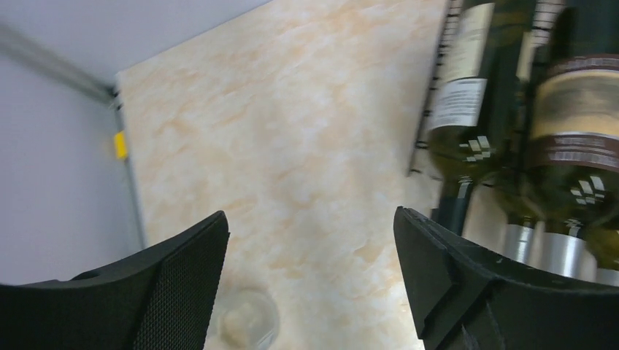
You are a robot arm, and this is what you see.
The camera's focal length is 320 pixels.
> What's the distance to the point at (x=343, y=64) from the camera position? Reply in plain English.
Somewhere near 503 mm.
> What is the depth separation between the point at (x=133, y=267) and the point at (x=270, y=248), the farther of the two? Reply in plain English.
383 mm more distance.
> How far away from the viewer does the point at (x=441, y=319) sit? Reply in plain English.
97 mm, roughly.
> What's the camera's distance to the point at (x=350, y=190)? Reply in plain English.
It's about 458 mm away.
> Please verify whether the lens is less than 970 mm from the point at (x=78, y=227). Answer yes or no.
Yes
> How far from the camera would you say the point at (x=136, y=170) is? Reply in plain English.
It's 539 mm away.
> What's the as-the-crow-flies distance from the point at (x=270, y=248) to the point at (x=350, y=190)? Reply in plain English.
Roughly 144 mm.
